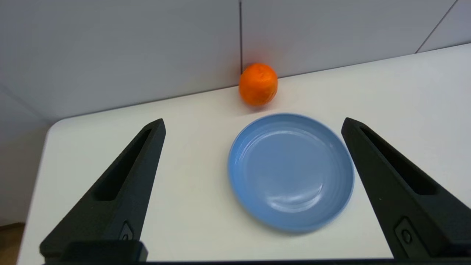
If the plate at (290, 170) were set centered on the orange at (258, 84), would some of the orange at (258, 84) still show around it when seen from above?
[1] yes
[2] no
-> 2
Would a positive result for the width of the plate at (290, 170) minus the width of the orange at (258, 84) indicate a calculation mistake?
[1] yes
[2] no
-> 2
